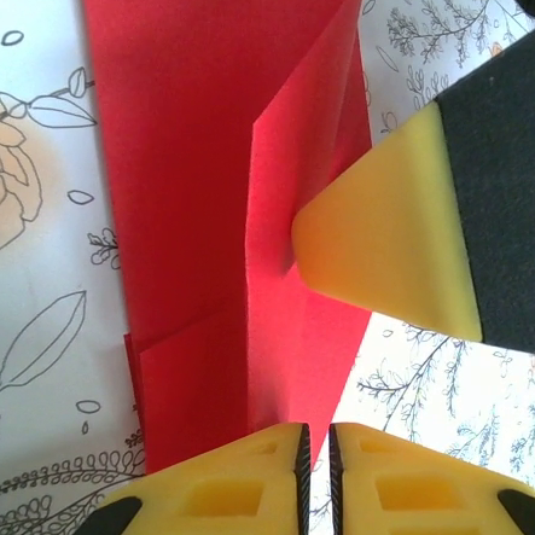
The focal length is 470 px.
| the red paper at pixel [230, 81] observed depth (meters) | 0.109 |
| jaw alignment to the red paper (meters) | 0.021 to the left, 0.064 up |
